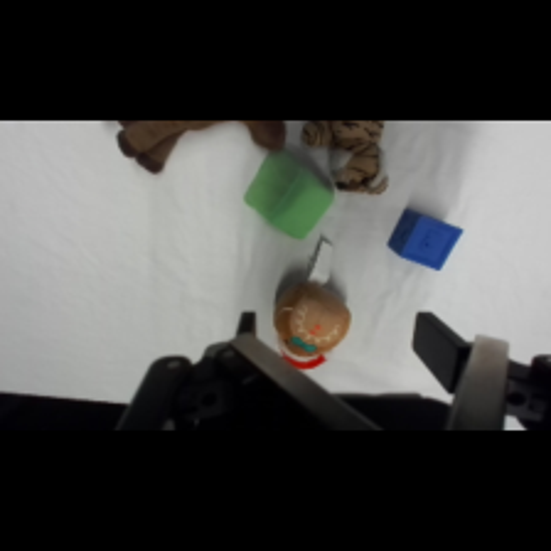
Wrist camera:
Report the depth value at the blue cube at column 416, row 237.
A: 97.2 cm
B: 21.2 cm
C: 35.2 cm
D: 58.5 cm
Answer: C
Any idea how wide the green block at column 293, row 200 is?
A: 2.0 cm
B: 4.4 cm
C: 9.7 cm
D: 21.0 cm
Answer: C
